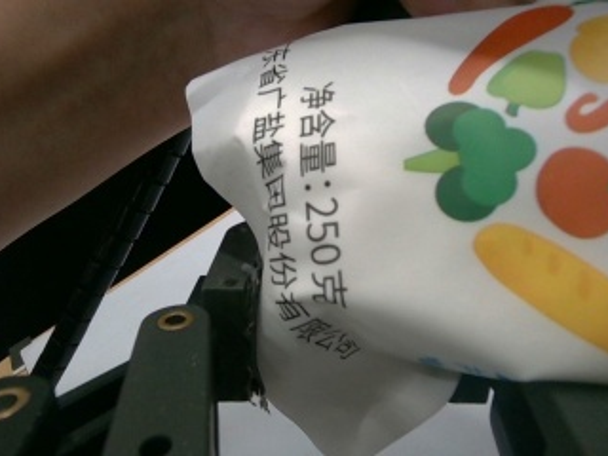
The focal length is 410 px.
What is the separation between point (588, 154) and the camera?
0.058 m

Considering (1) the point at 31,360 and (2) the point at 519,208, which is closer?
(2) the point at 519,208

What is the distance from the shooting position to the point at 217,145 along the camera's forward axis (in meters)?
0.074

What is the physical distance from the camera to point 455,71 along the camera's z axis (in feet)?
0.207

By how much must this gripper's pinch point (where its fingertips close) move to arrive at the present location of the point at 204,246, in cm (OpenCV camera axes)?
(-10.8, 1.2, 30.2)

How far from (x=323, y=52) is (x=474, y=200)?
0.036m

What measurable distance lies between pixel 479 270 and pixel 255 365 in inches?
1.85

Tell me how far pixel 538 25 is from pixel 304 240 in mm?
48

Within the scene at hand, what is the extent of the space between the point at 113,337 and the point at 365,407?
29.9 cm

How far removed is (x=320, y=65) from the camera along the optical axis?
0.232 ft

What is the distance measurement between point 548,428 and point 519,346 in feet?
0.036

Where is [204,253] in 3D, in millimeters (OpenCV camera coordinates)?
(-96, 25, 398)

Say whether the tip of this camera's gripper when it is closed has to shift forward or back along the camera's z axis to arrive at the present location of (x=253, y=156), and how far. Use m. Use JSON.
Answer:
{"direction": "back", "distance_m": 0.042}

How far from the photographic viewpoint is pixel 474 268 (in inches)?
2.46

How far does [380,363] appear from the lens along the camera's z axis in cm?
7.5

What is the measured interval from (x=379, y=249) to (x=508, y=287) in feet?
0.064

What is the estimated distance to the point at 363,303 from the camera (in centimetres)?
6.6

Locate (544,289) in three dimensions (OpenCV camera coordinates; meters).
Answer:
(0.035, 0.009, 0.060)

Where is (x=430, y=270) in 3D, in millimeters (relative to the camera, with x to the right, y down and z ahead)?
(19, 7, 64)

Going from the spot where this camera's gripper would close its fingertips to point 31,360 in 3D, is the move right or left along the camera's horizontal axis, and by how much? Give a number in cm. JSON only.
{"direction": "left", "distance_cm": 23.3}

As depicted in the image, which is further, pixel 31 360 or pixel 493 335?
pixel 31 360

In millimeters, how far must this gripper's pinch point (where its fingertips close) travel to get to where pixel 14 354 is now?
376

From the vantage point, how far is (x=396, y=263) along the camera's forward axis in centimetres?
6.5

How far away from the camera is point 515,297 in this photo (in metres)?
0.061

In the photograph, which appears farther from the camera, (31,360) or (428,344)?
(31,360)
